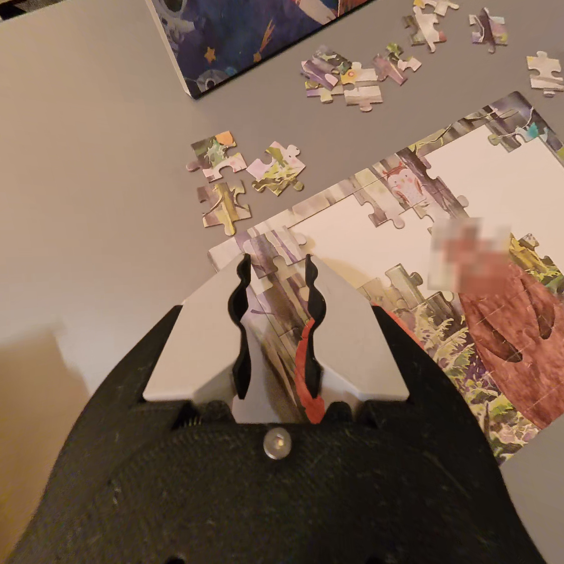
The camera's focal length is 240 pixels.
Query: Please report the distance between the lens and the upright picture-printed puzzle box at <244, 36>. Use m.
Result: Its depth is about 0.175m.
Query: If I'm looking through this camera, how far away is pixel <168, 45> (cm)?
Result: That's 15.6cm.
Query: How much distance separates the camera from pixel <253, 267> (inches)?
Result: Depth: 6.5in.
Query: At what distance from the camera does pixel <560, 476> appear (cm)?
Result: Pixel <560, 476> sits about 15.2cm away.
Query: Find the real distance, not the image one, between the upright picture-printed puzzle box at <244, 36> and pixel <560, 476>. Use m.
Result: 0.371m
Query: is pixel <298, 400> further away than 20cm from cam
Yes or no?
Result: no
